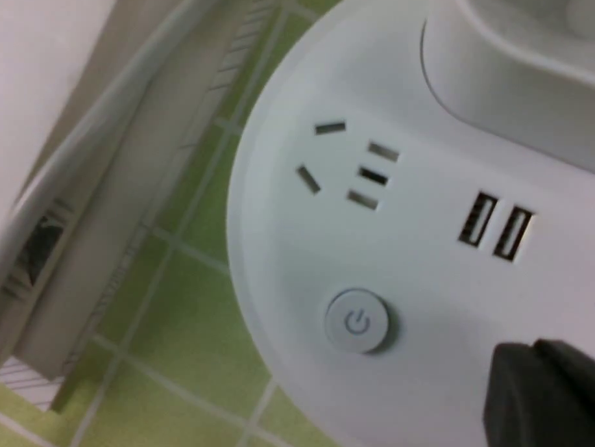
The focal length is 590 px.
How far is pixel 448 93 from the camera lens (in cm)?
13.2

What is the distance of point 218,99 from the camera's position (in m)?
0.178

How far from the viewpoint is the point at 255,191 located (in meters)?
0.150

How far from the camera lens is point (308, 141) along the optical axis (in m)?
0.145

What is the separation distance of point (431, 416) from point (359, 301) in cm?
3.3

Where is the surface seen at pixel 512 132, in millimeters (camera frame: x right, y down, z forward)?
(48, -20, 130)

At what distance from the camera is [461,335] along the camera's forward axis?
13.9 centimetres

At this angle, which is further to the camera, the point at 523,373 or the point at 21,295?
the point at 21,295

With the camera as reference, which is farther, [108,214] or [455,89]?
[108,214]

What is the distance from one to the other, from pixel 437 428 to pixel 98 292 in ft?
0.354

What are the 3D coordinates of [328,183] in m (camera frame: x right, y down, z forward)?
(0.008, -0.010, 0.144)

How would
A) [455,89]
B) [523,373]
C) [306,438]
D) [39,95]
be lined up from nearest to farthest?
[523,373]
[455,89]
[39,95]
[306,438]

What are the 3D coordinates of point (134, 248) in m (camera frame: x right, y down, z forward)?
(-0.050, 0.008, 0.183)

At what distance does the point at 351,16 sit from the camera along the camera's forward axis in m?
0.146

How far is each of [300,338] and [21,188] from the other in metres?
0.079

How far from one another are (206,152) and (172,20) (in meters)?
0.041

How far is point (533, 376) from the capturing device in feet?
0.290

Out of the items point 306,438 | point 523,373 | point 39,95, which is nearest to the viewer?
point 523,373

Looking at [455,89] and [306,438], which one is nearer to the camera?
[455,89]

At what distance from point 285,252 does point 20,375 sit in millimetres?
102

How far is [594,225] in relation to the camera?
13.5 centimetres

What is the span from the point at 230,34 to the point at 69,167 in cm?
6.1

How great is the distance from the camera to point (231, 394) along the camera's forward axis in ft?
0.593
